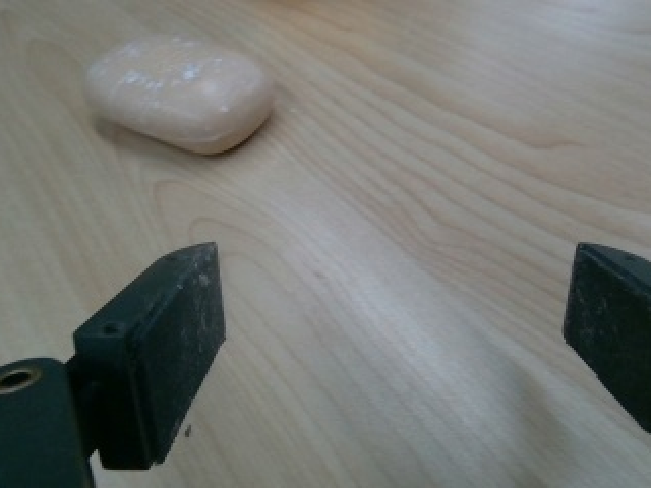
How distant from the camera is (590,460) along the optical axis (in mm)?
102

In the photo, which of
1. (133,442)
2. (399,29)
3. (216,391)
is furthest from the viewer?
(399,29)

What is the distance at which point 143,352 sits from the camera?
0.07 meters

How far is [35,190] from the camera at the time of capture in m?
0.20

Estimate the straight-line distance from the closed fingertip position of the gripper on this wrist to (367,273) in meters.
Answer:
0.03

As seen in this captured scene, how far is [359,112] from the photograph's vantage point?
0.19 meters

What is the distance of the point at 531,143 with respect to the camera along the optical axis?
167 mm

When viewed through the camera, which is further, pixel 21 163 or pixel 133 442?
pixel 21 163

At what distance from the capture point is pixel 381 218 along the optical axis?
6.17 inches

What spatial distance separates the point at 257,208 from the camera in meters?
0.17

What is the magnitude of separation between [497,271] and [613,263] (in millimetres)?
58

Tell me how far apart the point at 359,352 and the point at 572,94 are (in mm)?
146

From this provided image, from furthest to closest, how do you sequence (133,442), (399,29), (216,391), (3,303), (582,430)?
1. (399,29)
2. (3,303)
3. (216,391)
4. (582,430)
5. (133,442)

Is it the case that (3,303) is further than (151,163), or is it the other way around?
(151,163)

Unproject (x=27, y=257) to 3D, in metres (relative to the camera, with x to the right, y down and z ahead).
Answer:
(-0.111, 0.005, 0.173)

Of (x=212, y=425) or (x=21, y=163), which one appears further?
(x=21, y=163)

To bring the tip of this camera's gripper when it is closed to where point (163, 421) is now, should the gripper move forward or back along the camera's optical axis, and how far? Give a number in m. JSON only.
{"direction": "back", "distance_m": 0.040}

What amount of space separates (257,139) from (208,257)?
111 mm

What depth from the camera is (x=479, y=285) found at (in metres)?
0.14

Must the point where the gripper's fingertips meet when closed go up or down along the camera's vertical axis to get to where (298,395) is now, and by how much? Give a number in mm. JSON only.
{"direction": "down", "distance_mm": 36}

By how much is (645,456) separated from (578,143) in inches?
4.45

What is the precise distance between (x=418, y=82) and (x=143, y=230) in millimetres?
135

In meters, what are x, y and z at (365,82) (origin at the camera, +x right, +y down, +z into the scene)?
(0.019, -0.076, 0.208)

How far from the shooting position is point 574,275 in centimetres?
9.0

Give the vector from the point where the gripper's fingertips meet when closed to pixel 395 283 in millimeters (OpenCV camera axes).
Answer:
(5, 6, 29)

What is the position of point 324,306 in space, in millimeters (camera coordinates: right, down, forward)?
(0, 19, 139)

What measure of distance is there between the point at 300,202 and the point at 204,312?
0.275 feet
